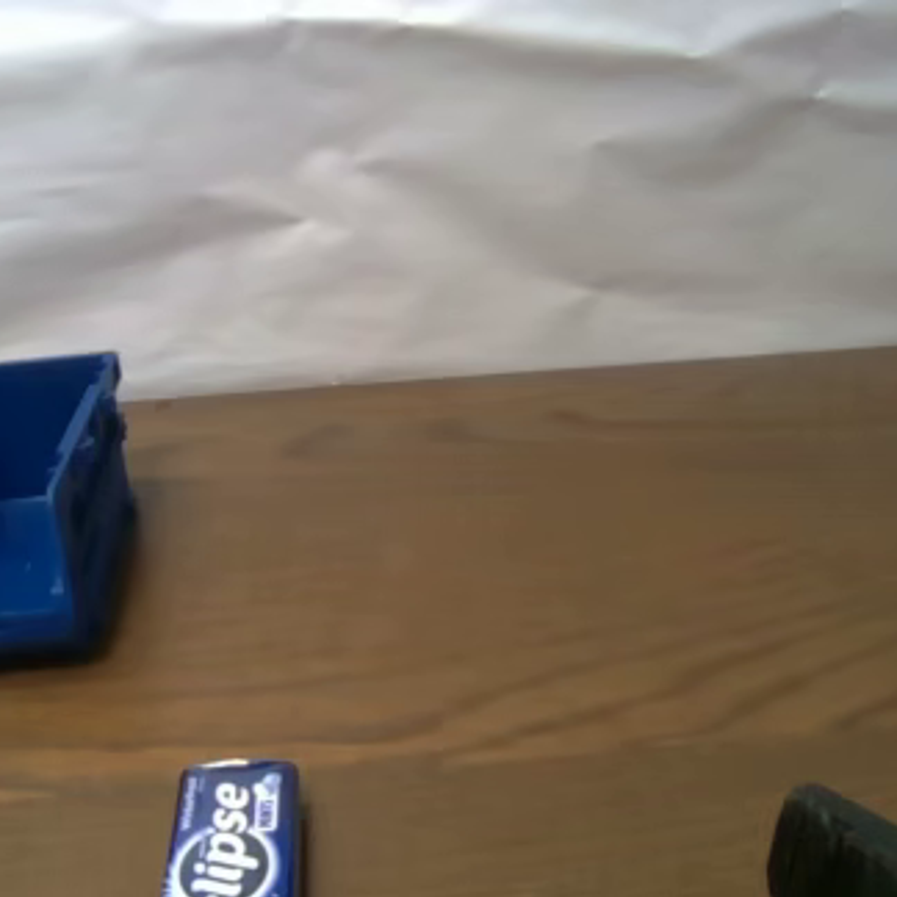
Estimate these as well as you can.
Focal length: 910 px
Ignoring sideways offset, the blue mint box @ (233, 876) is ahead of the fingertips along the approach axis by 10.5 centimetres.
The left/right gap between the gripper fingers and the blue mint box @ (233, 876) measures 3.5 centimetres left.
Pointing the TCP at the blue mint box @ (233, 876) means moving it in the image down.
